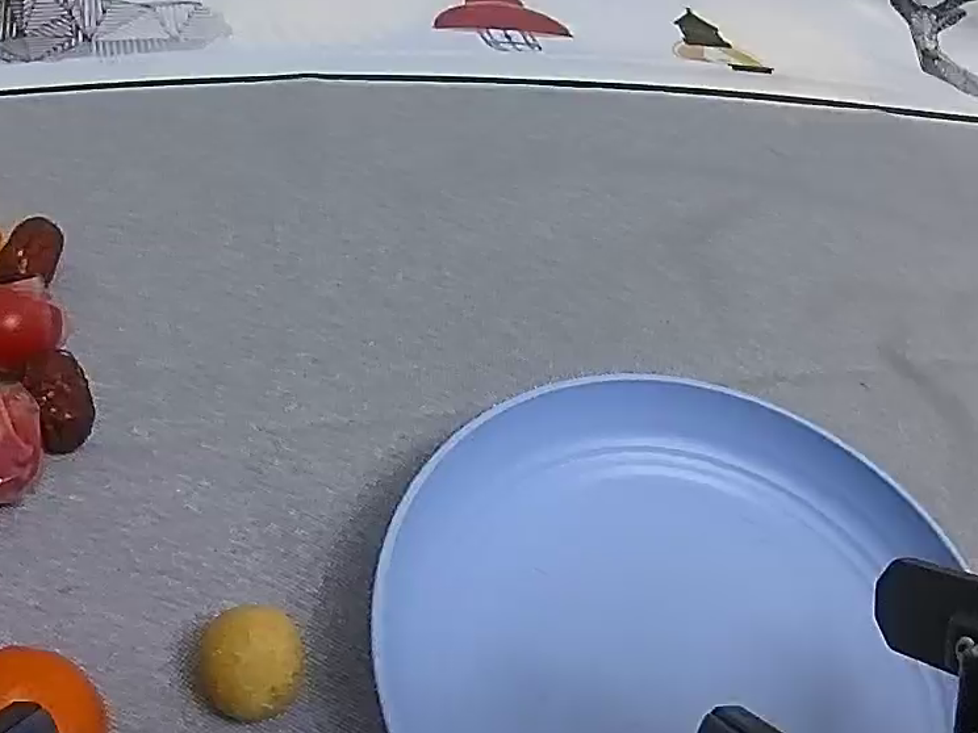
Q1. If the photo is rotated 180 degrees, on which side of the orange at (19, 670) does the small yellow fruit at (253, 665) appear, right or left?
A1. Left.

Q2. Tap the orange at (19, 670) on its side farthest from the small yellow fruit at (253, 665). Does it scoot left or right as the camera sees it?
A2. Right.

